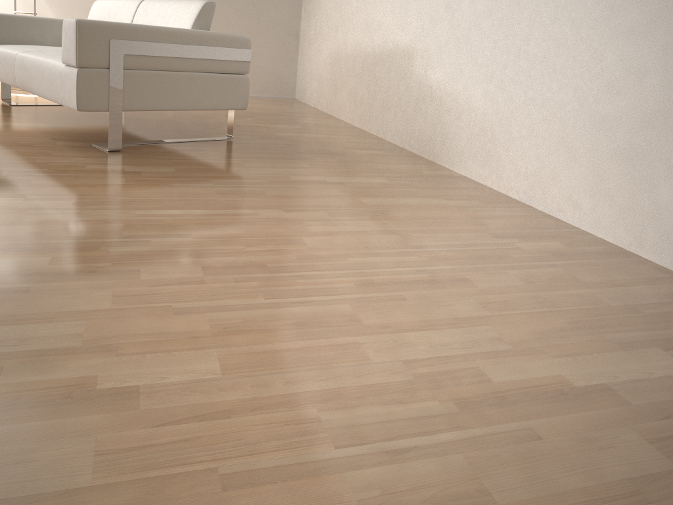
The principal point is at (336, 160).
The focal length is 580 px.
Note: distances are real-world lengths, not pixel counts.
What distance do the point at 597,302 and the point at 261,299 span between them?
2.72 ft

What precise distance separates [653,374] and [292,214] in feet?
3.74

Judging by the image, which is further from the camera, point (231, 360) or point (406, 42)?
point (406, 42)

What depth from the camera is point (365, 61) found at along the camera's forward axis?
4076mm

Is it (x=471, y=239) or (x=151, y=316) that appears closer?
(x=151, y=316)

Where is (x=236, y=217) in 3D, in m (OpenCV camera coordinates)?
(-0.32, 0.18, 1.83)

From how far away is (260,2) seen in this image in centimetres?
560

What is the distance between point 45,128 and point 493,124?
7.51 ft

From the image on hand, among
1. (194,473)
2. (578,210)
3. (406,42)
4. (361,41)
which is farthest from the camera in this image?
(361,41)

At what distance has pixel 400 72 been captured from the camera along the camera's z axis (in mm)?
3523

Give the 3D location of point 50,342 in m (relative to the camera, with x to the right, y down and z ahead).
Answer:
(-0.51, 0.32, 1.02)

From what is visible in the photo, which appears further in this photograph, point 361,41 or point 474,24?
point 361,41

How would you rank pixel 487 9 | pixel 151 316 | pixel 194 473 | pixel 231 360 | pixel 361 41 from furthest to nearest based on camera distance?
pixel 361 41 > pixel 487 9 > pixel 151 316 > pixel 231 360 > pixel 194 473

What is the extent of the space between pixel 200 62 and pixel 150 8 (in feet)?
2.48

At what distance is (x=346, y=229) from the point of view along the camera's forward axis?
181 cm

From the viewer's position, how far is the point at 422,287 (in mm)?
1419

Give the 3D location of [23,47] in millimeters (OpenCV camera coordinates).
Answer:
(-1793, -646, 3301)

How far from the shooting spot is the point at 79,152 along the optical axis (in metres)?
2.55

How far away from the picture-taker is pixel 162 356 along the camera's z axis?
101 centimetres

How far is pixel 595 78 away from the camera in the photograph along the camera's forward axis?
6.59 feet

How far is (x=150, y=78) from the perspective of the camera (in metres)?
2.67

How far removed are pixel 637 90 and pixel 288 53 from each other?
14.1ft

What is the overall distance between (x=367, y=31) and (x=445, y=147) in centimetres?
142
